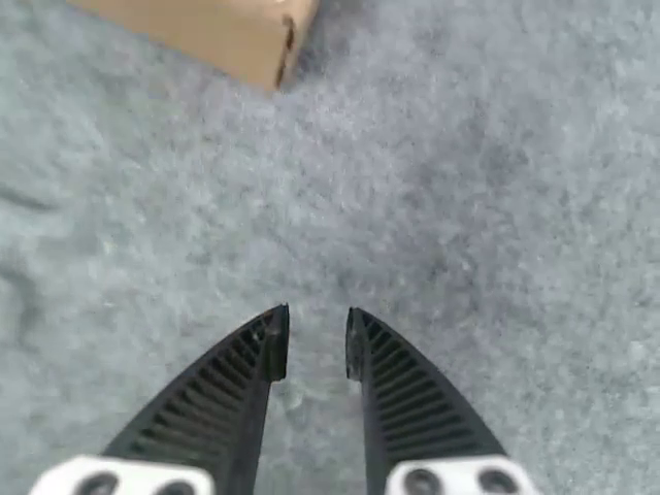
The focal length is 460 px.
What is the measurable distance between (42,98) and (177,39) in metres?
0.052

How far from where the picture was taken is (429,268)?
189 millimetres

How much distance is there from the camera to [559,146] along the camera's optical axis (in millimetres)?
202

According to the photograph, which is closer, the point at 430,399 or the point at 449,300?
the point at 430,399

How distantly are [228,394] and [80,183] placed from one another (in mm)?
111

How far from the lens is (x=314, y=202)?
182 mm

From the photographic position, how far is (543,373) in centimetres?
19.7

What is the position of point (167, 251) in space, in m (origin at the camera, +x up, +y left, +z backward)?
(-0.001, 0.063, -0.171)

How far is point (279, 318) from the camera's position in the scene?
12.7cm

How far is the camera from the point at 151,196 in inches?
6.71

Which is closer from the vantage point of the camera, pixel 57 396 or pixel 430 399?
pixel 430 399

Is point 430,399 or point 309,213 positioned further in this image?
point 309,213

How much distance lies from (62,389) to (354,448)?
0.351ft

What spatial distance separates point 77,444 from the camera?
0.161 metres

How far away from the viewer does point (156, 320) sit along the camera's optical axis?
16.9 cm

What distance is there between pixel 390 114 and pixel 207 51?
0.074 meters

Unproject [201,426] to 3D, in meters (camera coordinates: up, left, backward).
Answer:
(-0.034, 0.026, -0.089)

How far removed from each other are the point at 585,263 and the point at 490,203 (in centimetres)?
5.1

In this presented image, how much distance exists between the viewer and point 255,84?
179 mm

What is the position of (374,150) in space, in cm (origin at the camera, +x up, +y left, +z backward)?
(4.0, -1.5, -18.8)
